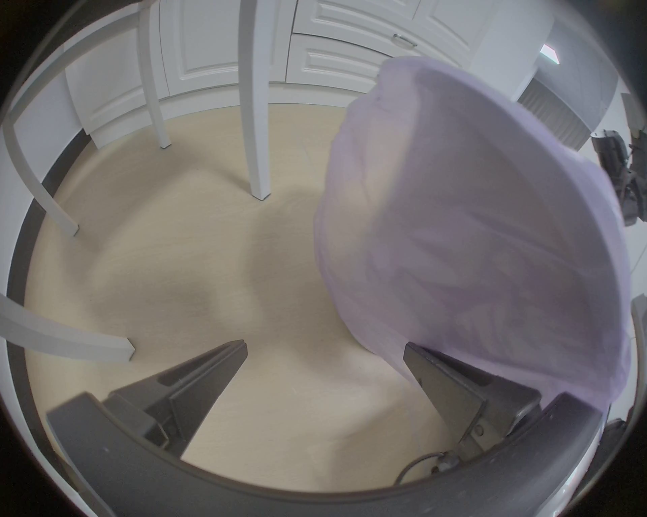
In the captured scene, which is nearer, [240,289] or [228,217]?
[240,289]

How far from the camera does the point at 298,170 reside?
34.4 cm

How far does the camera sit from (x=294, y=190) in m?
0.316

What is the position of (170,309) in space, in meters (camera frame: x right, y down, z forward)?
(-0.210, 0.069, 0.186)

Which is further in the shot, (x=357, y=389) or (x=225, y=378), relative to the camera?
(x=357, y=389)

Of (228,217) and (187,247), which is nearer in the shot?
(187,247)

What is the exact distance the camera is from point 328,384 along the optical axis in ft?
0.621

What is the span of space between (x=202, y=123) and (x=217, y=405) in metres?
0.683

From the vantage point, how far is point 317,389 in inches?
7.24

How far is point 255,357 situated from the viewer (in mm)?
188

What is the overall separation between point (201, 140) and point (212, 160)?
118 mm

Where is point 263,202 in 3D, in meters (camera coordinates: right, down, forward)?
(-0.105, -0.100, 0.290)

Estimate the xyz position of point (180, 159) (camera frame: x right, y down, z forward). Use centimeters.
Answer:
(-33.8, -23.6, 30.5)

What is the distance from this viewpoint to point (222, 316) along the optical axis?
200 mm

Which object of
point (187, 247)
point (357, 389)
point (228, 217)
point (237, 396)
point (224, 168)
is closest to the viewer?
point (237, 396)

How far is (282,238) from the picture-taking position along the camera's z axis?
0.266 m

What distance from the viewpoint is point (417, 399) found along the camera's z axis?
193 millimetres

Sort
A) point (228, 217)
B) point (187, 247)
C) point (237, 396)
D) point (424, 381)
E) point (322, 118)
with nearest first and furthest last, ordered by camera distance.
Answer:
point (424, 381) < point (237, 396) < point (187, 247) < point (228, 217) < point (322, 118)

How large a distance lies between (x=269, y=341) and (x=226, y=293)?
85mm

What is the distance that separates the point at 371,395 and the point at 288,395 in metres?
0.108

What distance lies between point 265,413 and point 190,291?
18.6 cm

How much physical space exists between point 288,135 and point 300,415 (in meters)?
0.580

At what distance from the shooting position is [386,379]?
202 mm
